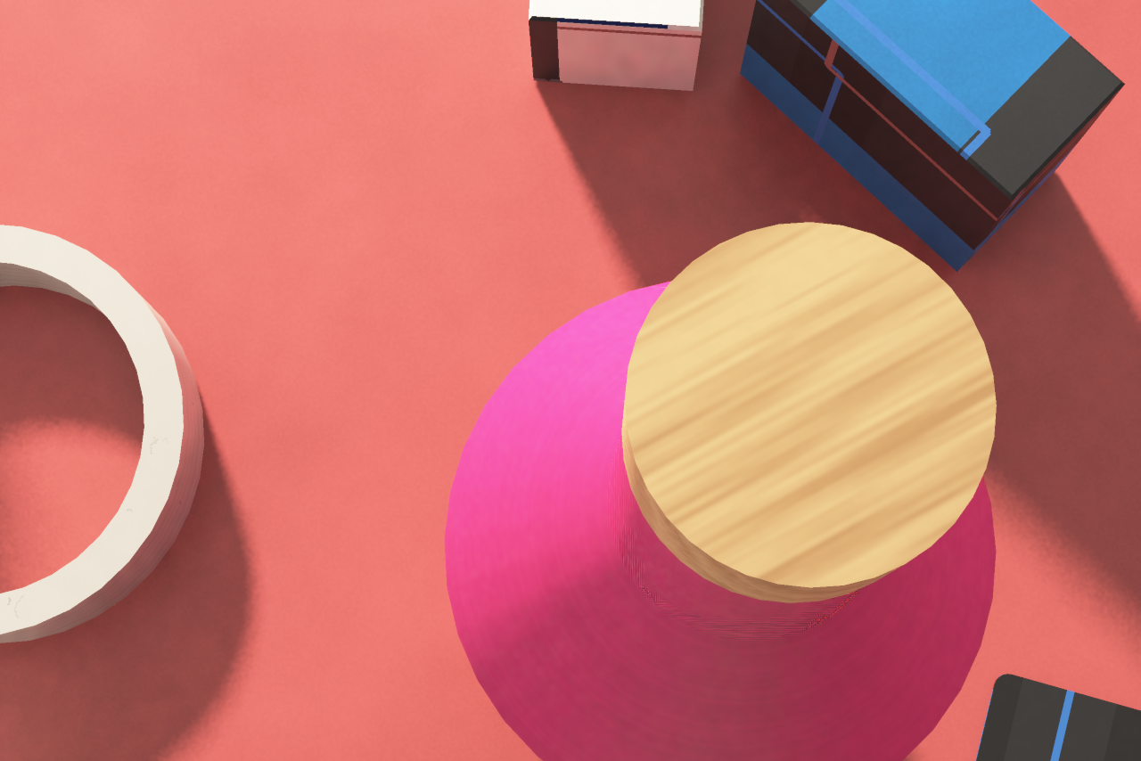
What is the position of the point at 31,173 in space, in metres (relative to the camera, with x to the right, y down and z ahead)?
(-0.130, -0.050, 0.478)

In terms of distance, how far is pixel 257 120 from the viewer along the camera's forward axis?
480 millimetres

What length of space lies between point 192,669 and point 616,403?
249 mm

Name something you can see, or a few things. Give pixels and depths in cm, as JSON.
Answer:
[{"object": "bottle", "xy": [751, 489], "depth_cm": 15.9}]

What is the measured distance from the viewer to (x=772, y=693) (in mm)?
232

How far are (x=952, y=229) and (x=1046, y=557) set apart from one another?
0.079 metres

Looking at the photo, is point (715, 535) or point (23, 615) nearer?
point (715, 535)

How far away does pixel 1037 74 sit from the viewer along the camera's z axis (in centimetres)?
41.3

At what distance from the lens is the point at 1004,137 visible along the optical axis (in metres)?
0.411

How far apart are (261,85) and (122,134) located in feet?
0.116

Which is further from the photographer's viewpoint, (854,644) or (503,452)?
(503,452)

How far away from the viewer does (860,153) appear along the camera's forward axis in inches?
18.02

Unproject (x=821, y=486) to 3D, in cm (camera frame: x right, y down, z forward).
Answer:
(2.0, 0.8, 15.9)

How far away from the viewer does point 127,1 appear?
485 mm

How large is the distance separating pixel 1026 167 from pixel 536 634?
0.203m

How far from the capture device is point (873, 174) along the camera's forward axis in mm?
462

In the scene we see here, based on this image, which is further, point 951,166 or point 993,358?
point 993,358

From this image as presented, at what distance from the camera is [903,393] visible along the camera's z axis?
160 mm
